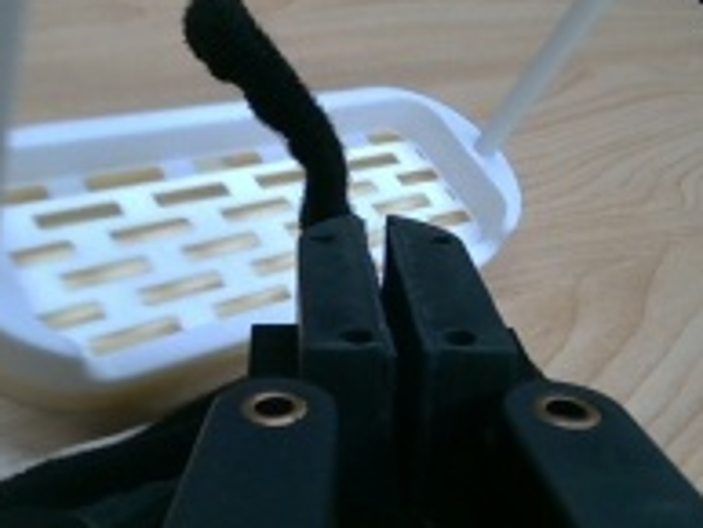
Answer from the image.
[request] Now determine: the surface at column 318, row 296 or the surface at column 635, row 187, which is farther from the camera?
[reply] the surface at column 635, row 187
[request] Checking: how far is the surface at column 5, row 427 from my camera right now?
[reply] 16.6 centimeters
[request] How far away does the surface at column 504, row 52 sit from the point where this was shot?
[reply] 35.6 centimeters
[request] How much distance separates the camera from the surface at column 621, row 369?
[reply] 25.2 centimeters
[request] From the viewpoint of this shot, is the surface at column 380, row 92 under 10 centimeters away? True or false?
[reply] false
